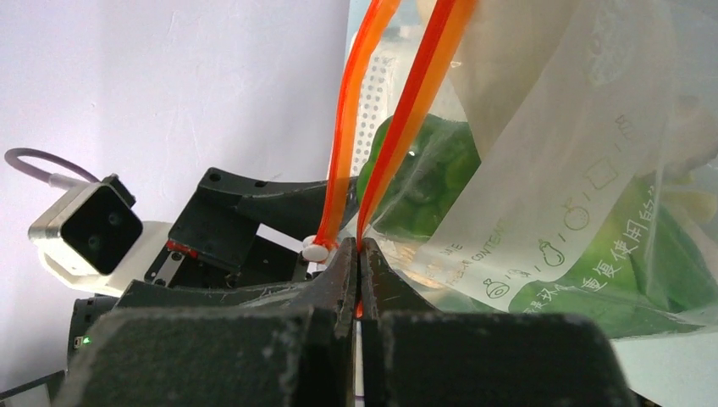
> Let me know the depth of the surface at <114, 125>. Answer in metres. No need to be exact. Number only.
0.65
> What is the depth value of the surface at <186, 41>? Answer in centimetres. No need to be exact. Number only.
68
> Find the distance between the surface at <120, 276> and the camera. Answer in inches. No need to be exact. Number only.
9
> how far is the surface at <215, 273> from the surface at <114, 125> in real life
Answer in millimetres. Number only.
575
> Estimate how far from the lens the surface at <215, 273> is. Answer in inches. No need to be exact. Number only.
9
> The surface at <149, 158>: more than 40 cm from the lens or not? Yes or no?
yes
